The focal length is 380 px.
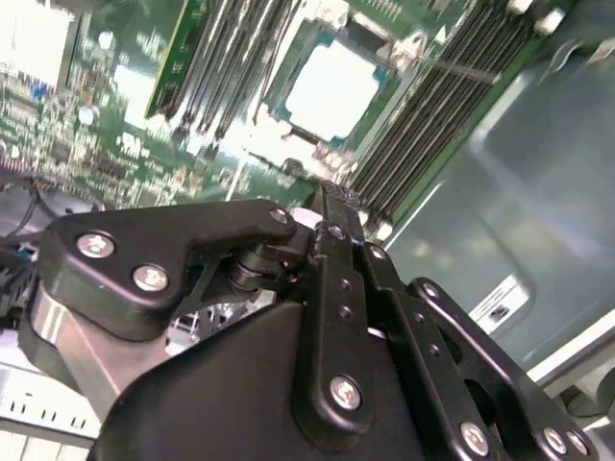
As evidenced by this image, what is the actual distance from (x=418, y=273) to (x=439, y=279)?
2.1cm

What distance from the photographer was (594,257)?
0.142 meters

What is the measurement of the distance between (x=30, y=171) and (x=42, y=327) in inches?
8.81

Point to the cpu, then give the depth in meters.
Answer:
[332,89], 0.216 meters

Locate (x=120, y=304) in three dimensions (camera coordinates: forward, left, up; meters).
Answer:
(0.063, 0.031, -0.013)

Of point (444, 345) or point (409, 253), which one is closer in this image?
point (444, 345)

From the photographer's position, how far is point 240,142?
0.783ft

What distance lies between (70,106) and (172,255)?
7.88 inches

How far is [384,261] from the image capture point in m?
0.128

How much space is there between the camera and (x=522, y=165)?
0.196 metres

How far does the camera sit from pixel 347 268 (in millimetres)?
100

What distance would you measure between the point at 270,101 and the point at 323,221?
0.403 ft

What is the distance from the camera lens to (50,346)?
0.072m

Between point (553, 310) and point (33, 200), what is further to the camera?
point (33, 200)

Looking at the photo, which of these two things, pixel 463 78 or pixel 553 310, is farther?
pixel 463 78

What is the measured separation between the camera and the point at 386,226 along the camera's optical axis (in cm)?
26.0

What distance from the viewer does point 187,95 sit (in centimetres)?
22.0

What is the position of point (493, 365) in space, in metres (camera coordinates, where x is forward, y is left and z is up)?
(0.098, -0.049, -0.035)
